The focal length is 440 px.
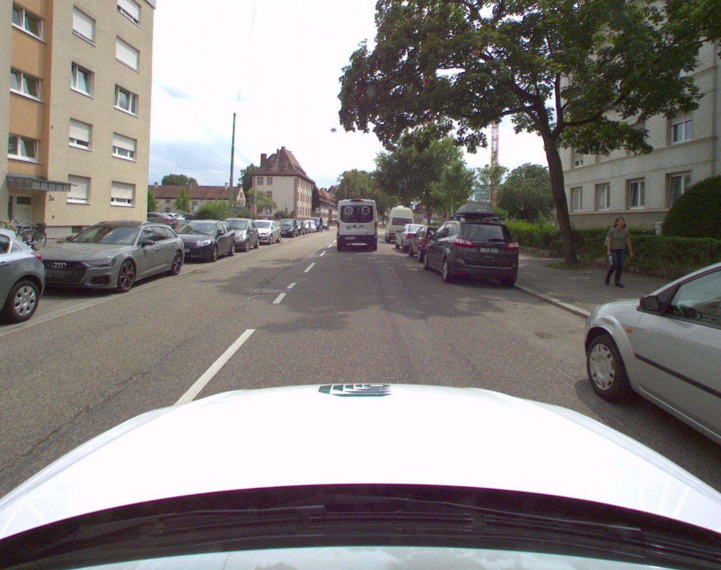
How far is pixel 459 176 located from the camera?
31.5 meters

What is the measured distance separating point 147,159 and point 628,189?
29235mm

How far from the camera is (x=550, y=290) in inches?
408

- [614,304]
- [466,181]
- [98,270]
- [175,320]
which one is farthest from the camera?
[466,181]

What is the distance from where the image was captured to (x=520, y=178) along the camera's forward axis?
54720mm

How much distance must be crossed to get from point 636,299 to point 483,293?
21.2ft

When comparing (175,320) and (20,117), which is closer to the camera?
(175,320)

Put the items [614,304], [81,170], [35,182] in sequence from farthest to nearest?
[81,170] → [35,182] → [614,304]

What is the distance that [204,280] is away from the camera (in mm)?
11329

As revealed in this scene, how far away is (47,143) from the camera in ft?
62.2

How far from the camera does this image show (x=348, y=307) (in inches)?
302

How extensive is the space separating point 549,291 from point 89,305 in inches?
377

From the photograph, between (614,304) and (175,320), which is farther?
(175,320)

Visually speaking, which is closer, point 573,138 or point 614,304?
point 614,304

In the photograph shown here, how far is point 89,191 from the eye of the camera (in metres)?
22.2

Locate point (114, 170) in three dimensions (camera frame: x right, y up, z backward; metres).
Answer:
(-14.09, 6.44, -23.91)

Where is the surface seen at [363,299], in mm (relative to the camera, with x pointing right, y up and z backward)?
(44, -233, -8469)

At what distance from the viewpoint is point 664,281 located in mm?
3550

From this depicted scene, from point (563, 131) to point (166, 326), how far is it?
18.8m

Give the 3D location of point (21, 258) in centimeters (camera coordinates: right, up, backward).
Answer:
(-516, 40, -653)

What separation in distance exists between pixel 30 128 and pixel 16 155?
4.47 feet

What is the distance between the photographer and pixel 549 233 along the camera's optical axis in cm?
1909

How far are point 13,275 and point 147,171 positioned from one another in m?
23.9
